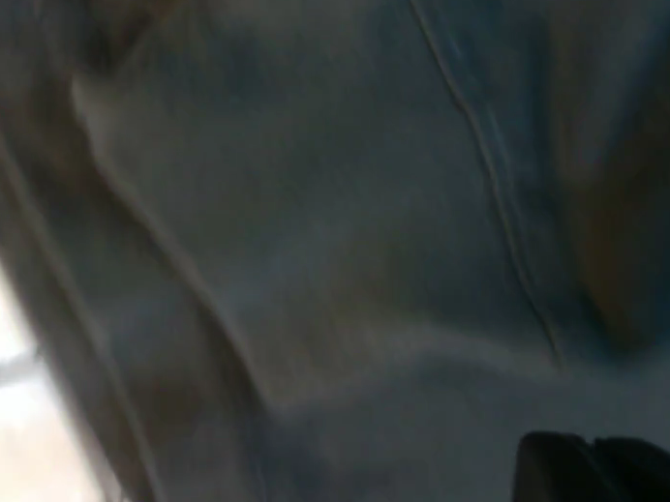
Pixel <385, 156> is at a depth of 6.5 inches.
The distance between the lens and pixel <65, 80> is 5.4 inches.
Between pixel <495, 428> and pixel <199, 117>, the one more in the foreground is pixel <199, 117>.
